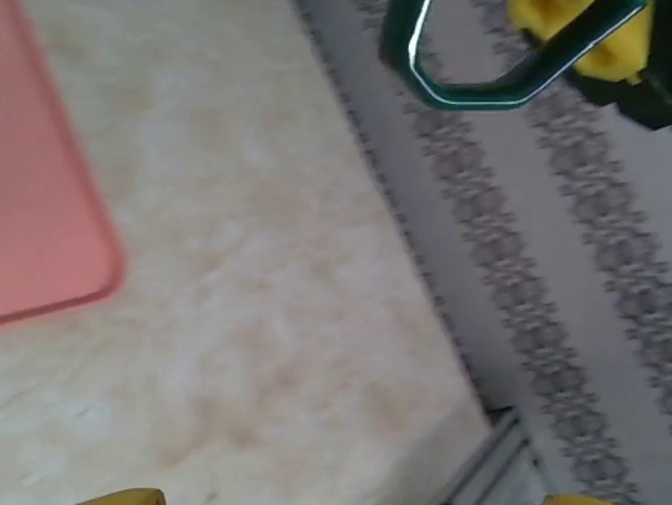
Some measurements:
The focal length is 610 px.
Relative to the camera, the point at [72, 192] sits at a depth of 43 centimeters.
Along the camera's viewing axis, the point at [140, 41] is 54 centimeters out.
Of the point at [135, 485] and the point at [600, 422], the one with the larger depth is the point at [600, 422].
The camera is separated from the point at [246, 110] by 62 centimeters.
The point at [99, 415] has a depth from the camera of 38 centimeters.
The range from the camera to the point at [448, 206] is 77 centimeters.
